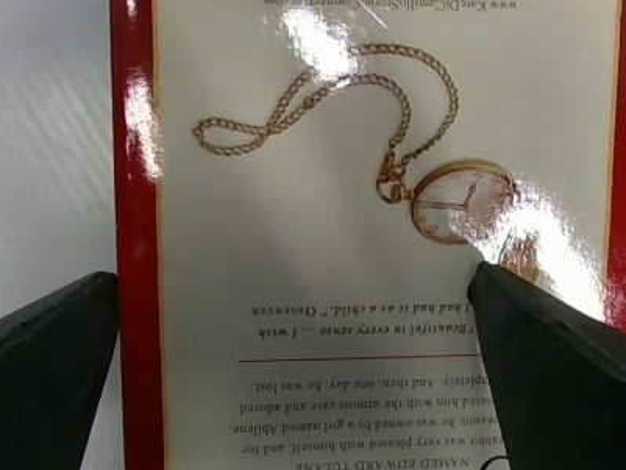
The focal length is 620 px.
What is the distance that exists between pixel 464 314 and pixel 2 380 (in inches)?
4.11

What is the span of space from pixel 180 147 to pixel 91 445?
0.278 ft

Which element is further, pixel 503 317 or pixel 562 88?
pixel 562 88

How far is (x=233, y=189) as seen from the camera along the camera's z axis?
146 mm

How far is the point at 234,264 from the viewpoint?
14.9 cm

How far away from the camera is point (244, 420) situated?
6.14 inches

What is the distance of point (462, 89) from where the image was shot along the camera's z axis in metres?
0.146

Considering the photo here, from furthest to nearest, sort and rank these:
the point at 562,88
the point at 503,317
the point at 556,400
the point at 562,88 > the point at 503,317 > the point at 556,400

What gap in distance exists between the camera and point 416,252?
15.2 centimetres

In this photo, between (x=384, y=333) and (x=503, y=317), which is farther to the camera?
(x=384, y=333)

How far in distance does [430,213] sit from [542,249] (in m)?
0.031

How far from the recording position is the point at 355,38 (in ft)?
0.465

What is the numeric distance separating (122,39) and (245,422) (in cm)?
9.6

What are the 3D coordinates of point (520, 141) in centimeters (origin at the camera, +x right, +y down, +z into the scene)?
(5.1, -2.3, 15.0)

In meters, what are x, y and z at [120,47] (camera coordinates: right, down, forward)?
(-0.044, -0.043, 0.138)

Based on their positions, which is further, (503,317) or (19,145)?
(19,145)

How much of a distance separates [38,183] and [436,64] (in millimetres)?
103

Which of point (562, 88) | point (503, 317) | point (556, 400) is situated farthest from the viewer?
point (562, 88)

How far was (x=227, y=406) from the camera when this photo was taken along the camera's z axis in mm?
155

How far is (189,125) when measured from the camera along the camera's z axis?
0.142 meters

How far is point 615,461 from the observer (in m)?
0.081

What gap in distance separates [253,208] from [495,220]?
6.0 cm

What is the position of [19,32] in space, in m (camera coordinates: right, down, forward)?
(-0.073, -0.050, 0.149)
